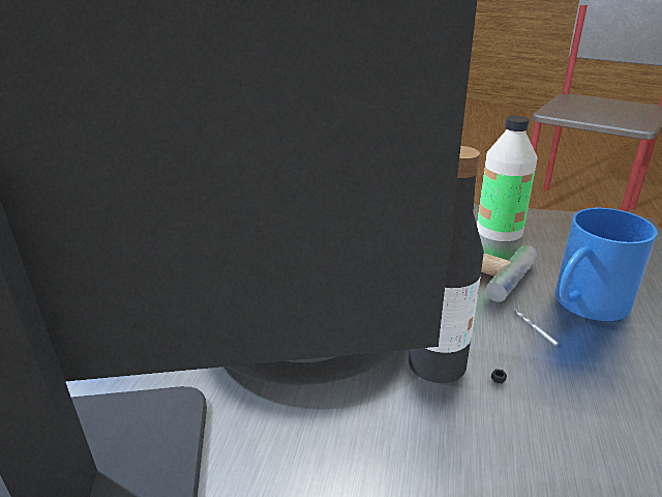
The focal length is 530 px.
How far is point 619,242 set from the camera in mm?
564

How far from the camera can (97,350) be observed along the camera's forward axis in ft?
1.249

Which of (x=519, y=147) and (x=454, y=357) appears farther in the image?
(x=519, y=147)

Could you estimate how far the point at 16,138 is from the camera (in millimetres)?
301

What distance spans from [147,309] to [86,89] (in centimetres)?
15.0

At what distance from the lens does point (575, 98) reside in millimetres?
2288

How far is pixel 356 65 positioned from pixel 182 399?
35.5 cm

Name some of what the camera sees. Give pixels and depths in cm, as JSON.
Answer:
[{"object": "mug", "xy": [604, 263], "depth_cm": 58.1}, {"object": "bottle", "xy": [507, 183], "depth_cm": 73.4}]

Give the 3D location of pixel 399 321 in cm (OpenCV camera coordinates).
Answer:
(5.2, 5.5, 40.1)

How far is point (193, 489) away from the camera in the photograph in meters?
0.423

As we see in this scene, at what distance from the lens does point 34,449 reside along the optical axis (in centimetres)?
38.5

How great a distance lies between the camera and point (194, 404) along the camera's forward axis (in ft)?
1.641

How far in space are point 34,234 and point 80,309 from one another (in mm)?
60

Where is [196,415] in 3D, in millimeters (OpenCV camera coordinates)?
(-124, 153, 488)

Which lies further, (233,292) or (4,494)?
(4,494)

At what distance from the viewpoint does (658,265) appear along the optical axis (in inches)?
28.15

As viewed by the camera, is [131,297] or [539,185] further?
[539,185]

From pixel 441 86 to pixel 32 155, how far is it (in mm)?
241
